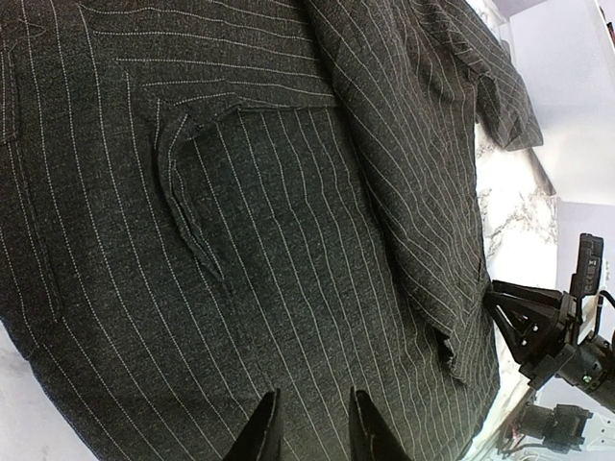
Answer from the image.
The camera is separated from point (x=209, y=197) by 5.2 in.
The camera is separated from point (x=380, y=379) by 7.9 in.
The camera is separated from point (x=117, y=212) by 4.1 in.
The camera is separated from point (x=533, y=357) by 9.6 in.
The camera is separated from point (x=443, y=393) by 9.9 in.
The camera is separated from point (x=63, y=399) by 3.4 in.
